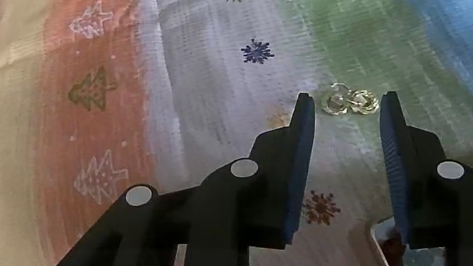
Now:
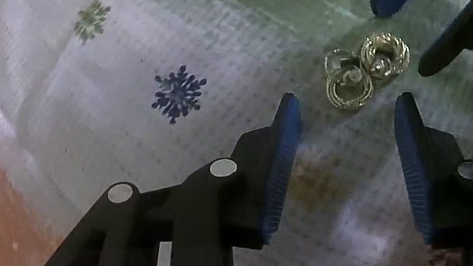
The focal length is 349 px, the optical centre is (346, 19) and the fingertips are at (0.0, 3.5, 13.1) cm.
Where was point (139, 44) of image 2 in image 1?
[253, 19]
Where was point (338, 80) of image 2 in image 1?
[331, 96]
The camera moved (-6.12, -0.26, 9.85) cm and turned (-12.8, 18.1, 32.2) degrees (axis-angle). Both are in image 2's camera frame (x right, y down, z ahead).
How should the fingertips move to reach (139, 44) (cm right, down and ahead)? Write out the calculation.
Match in image 1: (253, 19)
Lens distortion: too large to triangulate
Depth ≈ 12.8 cm
Right of the camera ≈ -8.7 cm
Down from the camera ≈ 1.0 cm
Offset = (right, down, depth) - fingertips = (-8.7, 1.0, 12.8) - (0.0, 3.5, 13.1) = (-8.7, -2.5, -0.3) cm
Between the fingers? no
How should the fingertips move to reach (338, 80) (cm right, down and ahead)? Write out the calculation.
Match in image 1: (331, 96)
Lens distortion: small
With the camera's turn undone = (331, 96) rotated by (12.8, -18.1, -32.2) degrees = (247, 49)
Parallax in x = 247 - 338 = -91 px
Pixels from centre = 247 - 346 = -99 px
Depth = (focal length × move right - pixels from centre × move ahead) / parallax = (349 × (-6.12) - (-99) × 9.85) / (-91) = (-2135.88 - (-975.15)) / (-91) = -1160.73 / (-91) = 12.8 cm
Right of the camera = (x - centre x) × depth / focal length = (338 - 346) × 12.8 / 349 = -0.3 cm
Down from the camera = (y - centre y) × depth / focal length = (80 - 19) × 12.8 / 349 = 2.2 cm
Offset = (right, down, depth) - fingertips = (-0.3, 2.2, 12.8) - (0.0, 3.5, 13.1) = (-0.3, -1.3, -0.3) cm
Between the fingers? maybe
